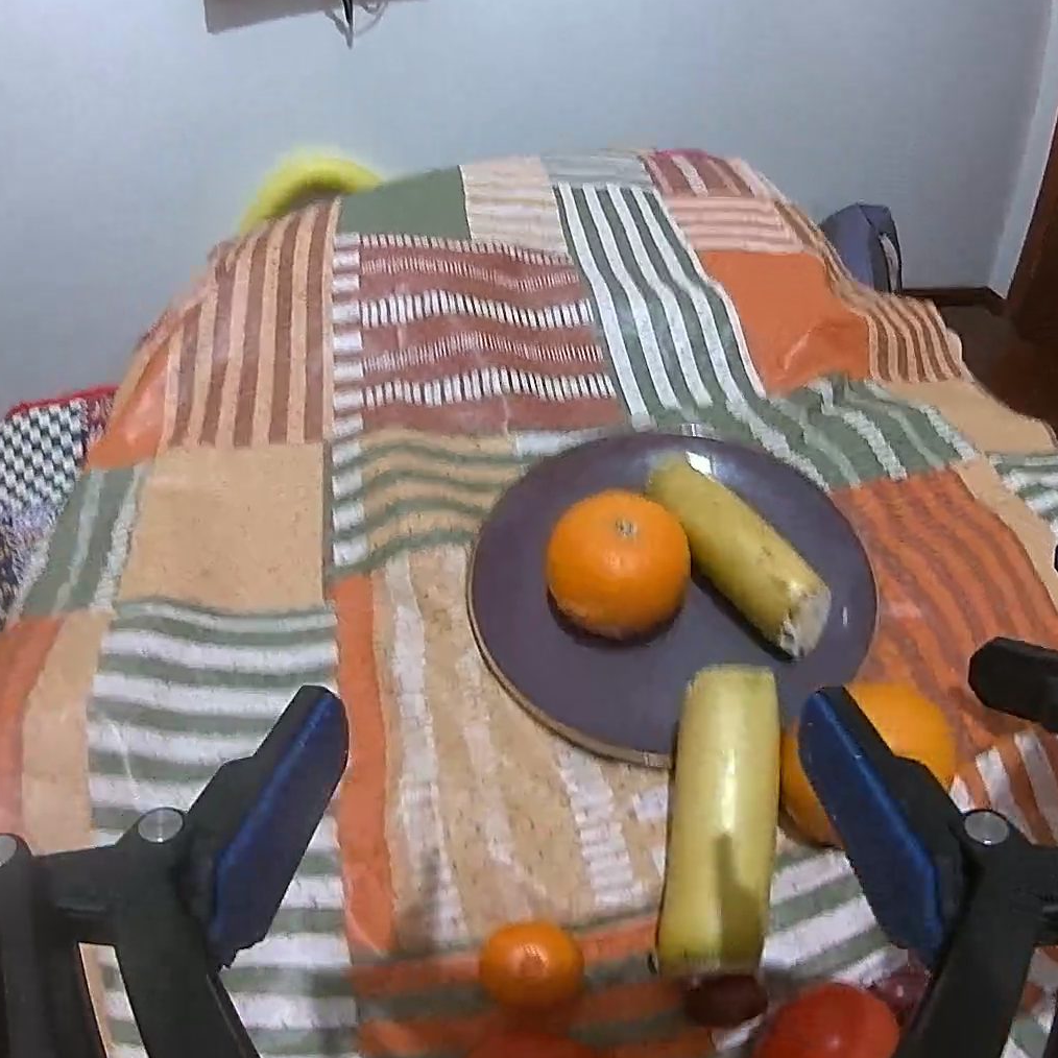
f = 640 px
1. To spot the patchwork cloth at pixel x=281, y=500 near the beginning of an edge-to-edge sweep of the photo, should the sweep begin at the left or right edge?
left
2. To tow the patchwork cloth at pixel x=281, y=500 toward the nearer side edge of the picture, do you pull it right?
no
